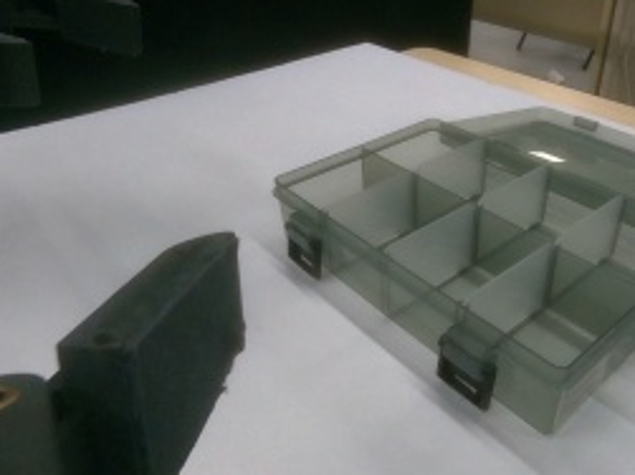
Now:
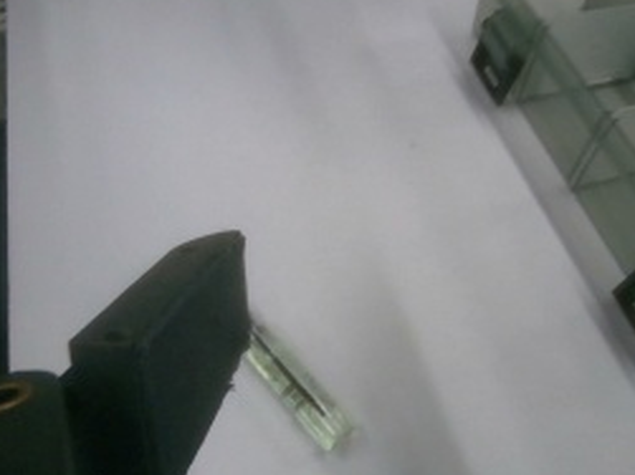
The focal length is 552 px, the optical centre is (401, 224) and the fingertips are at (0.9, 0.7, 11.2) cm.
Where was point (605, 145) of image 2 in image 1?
[392, 276]
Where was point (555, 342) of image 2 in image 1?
[406, 427]
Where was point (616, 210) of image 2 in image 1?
[418, 317]
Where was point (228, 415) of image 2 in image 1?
out of view
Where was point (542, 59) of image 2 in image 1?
[334, 236]
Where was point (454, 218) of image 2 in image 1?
[304, 369]
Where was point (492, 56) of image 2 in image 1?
[300, 247]
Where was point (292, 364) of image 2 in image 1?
out of view
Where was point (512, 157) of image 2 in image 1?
[339, 311]
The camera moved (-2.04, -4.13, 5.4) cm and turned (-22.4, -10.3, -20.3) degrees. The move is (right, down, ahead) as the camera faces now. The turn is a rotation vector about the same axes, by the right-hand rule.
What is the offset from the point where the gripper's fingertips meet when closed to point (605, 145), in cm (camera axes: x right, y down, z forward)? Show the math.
Same point in image 1: (392, 276)
Lens distortion: small
Corrected for the turn = (392, 276) rotated by (22.4, 10.3, 20.3) degrees = (514, 70)
Parallax in x = 514 − 605 = -91 px
Pixels from centre = 514 − 401 = 113 px
Depth = (focal length × move right − pixels from centre × move ahead) / parallax = (552 × (-2.04) − 113 × 5.4) / (-91) = (-1126.08 − 610.2) / (-91) = -1736.28 / (-91) = 19.1 cm
Right of the camera = (x − centre x) × depth / focal length = (605 − 401) × 19.1 / 552 = 7.1 cm
Down from the camera = (y − centre y) × depth / focal length = (145 − 224) × 19.1 / 552 = -2.7 cm
Offset = (right, down, depth) − fingertips = (7.1, -2.7, 19.1) − (0.9, 0.7, 11.2) = (6.2, -3.4, 7.9) cm
If I closed now, would that point be between the fingertips? no
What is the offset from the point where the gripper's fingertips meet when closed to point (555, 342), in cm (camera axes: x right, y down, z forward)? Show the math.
Same point in image 1: (406, 427)
Lens distortion: small
Corrected for the turn = (406, 427) rotated by (22.4, 10.3, 20.3) degrees = (472, 214)
Parallax in y = 214 − 342 = -128 px
Pixels from centre = 214 − 224 = -10 px
Depth = (focal length × move down − pixels from centre × move ahead) / parallax = (552 × (-4.13) − (-10) × 5.4) / (-128) = (-2279.76 − (-54)) / (-128) = -2225.76 / (-128) = 17.4 cm
Right of the camera = (x − centre x) × depth / focal length = (555 − 401) × 17.4 / 552 = 4.9 cm
Down from the camera = (y − centre y) × depth / focal length = (342 − 224) × 17.4 / 552 = 3.7 cm
Offset = (right, down, depth) − fingertips = (4.9, 3.7, 17.4) − (0.9, 0.7, 11.2) = (4.0, 3.0, 6.2) cm
If I closed now, would that point be between the fingertips? no
